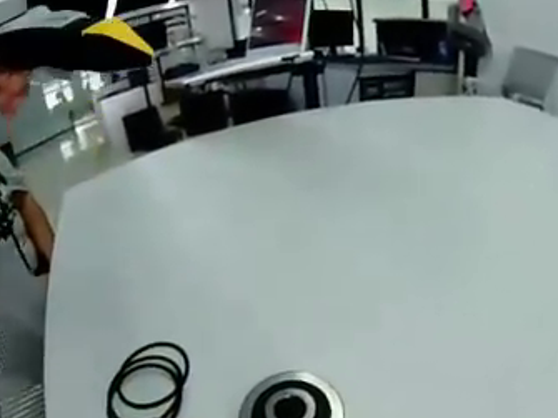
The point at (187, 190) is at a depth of thirty-nine centimetres.
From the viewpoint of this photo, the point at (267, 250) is twenty-six centimetres away.
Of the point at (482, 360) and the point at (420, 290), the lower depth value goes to the point at (482, 360).
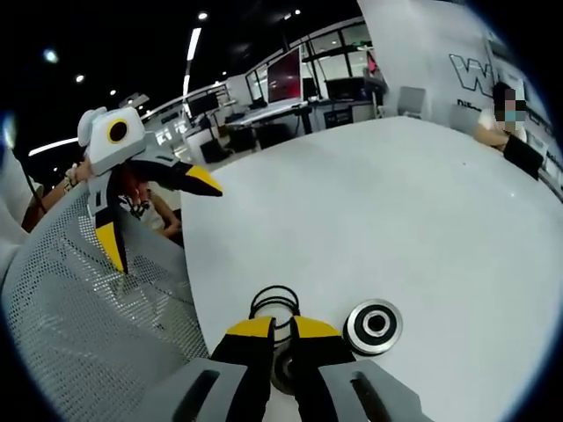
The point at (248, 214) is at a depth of twenty-eight centimetres.
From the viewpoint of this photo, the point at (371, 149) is forty centimetres away.
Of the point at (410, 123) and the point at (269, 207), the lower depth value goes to the point at (269, 207).
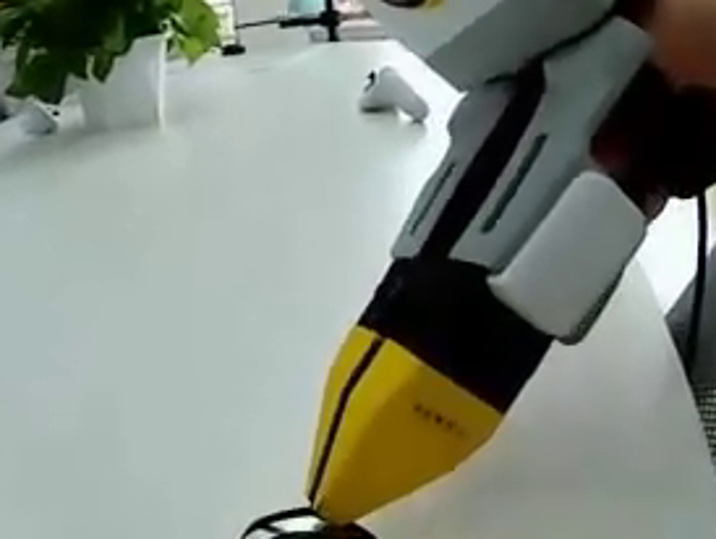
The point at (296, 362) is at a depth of twenty-three centimetres.
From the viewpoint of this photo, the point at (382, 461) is twelve centimetres away.
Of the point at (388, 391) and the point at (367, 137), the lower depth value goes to the point at (388, 391).
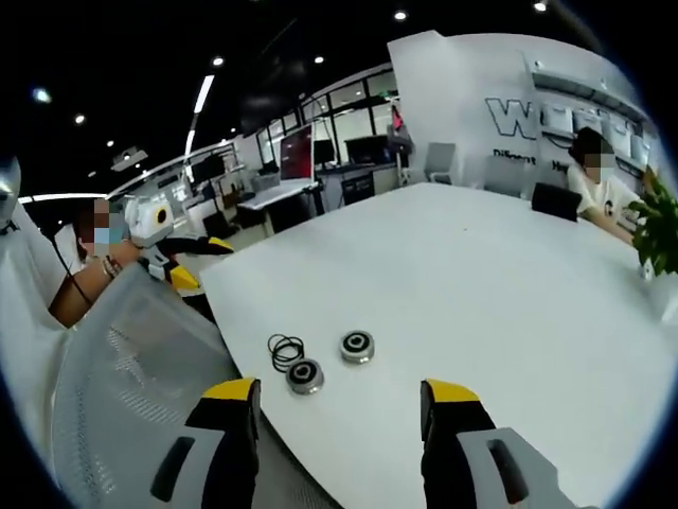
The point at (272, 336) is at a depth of thirty-one centimetres.
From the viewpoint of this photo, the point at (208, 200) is three hundred thirty centimetres away.
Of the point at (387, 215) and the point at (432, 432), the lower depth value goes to the point at (432, 432).
